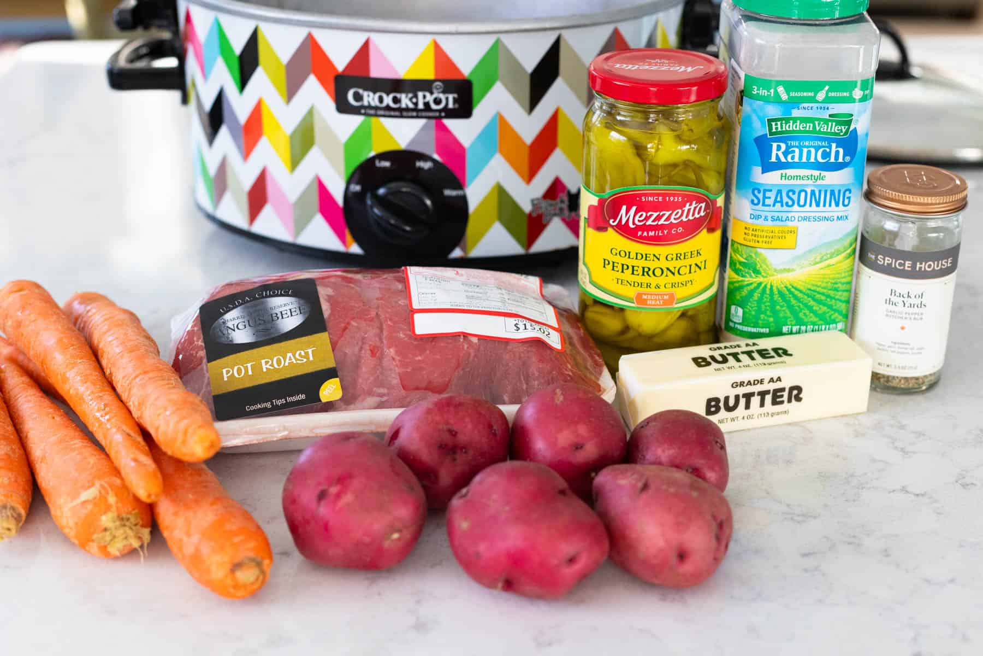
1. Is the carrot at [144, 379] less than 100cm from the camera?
yep
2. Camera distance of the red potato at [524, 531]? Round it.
68cm
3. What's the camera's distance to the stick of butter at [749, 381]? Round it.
80cm
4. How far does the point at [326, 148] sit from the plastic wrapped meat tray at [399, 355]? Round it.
15cm
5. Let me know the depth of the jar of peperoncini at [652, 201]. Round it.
80cm
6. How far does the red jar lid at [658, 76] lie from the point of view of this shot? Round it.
79cm
